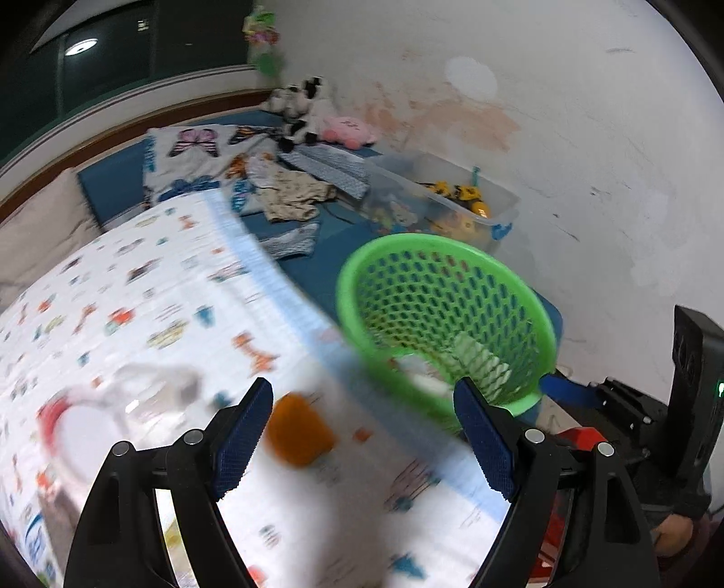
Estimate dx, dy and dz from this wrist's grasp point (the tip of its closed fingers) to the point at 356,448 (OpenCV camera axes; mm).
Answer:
(-3, 70, 58)

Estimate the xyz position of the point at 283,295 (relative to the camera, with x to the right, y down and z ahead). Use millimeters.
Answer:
(-81, -13, 281)

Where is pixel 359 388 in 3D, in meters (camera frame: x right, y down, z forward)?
(-0.002, 0.066, 0.223)

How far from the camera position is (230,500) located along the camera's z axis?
147mm

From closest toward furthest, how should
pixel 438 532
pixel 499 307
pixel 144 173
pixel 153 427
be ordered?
pixel 438 532
pixel 153 427
pixel 499 307
pixel 144 173

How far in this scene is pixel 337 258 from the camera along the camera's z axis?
80.4 cm

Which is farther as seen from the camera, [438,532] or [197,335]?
[197,335]

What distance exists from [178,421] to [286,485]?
0.10 metres

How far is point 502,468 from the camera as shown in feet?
0.21

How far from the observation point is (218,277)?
289 millimetres

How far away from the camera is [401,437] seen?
197 millimetres

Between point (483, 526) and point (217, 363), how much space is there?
259 mm

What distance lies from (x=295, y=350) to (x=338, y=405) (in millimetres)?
64

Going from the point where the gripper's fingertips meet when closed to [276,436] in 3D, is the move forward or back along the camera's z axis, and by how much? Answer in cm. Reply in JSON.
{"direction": "forward", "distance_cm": 3.8}

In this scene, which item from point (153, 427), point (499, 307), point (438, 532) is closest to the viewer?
point (438, 532)

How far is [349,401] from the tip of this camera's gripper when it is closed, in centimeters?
9.3

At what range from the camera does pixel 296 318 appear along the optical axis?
10.34 inches

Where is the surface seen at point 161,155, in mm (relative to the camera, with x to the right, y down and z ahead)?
(-755, -578, 734)

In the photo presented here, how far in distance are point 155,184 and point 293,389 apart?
105.7 centimetres

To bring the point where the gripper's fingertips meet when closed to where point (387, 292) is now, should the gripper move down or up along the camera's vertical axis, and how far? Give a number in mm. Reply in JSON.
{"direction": "up", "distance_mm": 58}

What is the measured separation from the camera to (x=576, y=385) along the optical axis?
6.44 inches

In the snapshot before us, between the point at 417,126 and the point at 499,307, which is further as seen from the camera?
the point at 417,126

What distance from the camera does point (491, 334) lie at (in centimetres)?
39.7

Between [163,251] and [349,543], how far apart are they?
40.1 centimetres

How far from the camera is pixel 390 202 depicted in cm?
78.6

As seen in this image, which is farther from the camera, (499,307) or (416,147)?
(416,147)

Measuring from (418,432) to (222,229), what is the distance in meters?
0.36
